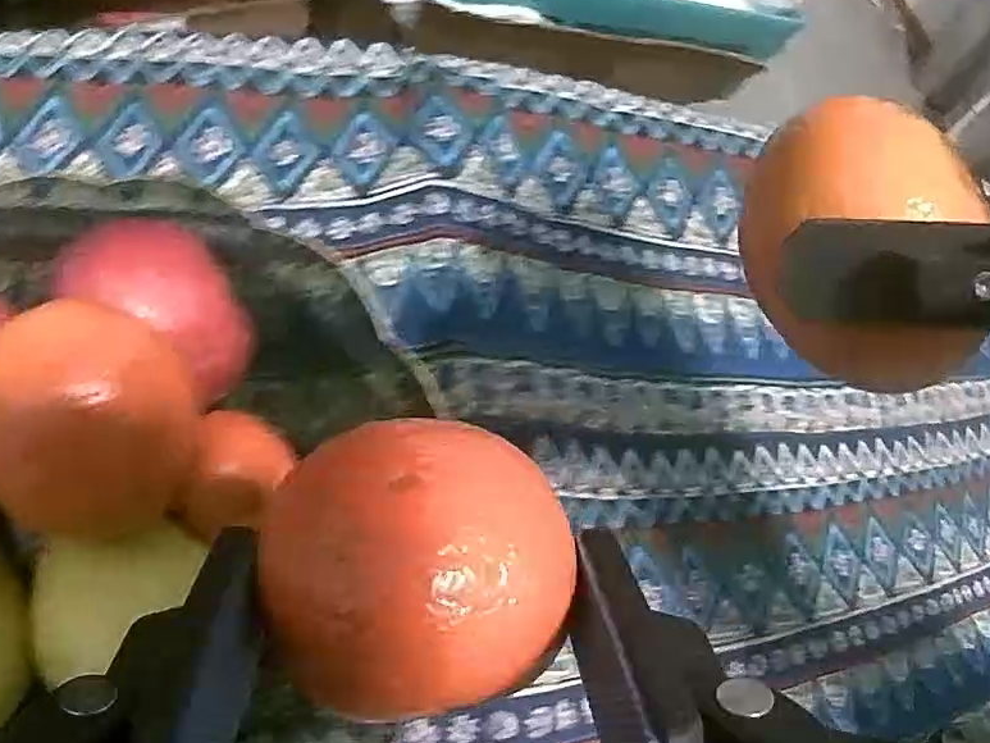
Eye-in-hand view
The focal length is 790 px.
### If this photo were rotated 180 degrees, would the red apple located at x=149, y=268 end up right of centre?
yes

### If the box drawn around the red apple located at x=149, y=268 is expanded until it covers the large orange located at x=413, y=545 too, which vertical edge of the box stays where it was, the left or right one?
left

### If the red apple located at x=149, y=268 were put where the large orange located at x=413, y=545 is and the large orange located at x=413, y=545 where the red apple located at x=149, y=268 is, would the large orange located at x=413, y=545 be moving toward the camera?
no

### In top-left-origin pixel coordinates, is the y of the large orange located at x=413, y=545 minus the y of the red apple located at x=149, y=268 negative or positive?
positive

